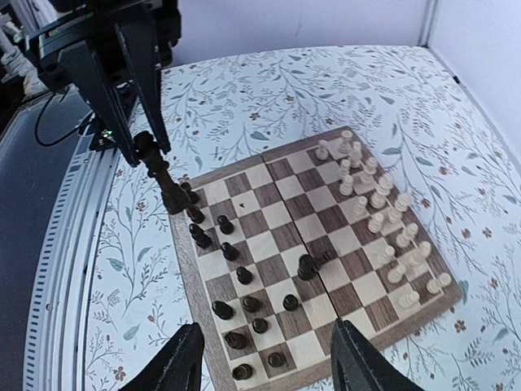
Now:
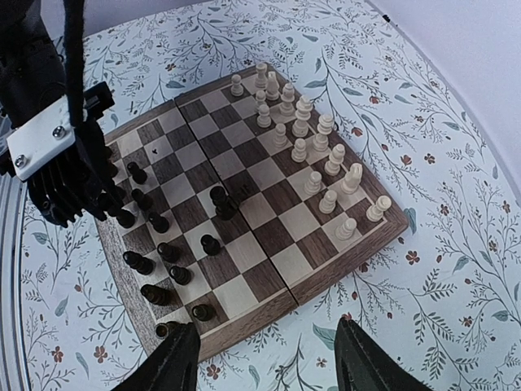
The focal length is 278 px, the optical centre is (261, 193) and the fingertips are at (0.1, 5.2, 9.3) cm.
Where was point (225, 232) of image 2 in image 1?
[304, 291]
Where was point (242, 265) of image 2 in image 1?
[315, 323]
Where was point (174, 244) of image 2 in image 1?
[256, 297]
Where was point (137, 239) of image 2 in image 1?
[219, 286]
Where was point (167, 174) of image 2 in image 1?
[253, 230]
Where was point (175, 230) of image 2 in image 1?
[257, 283]
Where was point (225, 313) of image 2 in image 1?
[294, 362]
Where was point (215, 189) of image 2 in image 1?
[304, 257]
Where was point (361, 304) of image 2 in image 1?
[409, 364]
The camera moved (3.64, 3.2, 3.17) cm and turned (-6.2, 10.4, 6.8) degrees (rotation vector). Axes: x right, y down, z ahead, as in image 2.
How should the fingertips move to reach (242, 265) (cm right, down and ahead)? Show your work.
Match in image 1: (315, 323)
Lens distortion: too large to triangulate
Estimated depth ≈ 24.3 cm
Right of the camera ≈ -1.7 cm
Down from the camera ≈ 6.5 cm
Offset = (right, down, depth) - fingertips = (-1.7, 6.5, 24.3) - (0.1, 5.2, 9.3) = (-1.8, 1.3, 15.0) cm
Between the fingers? no
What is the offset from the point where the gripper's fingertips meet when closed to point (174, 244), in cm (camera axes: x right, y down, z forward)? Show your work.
Match in image 1: (256, 297)
Lens distortion: too large to triangulate
Estimated depth ≈ 25.2 cm
Right of the camera ≈ -8.3 cm
Down from the camera ≈ 4.8 cm
Offset = (right, down, depth) - fingertips = (-8.3, 4.8, 25.2) - (0.1, 5.2, 9.3) = (-8.4, -0.4, 15.9) cm
Between the fingers? no
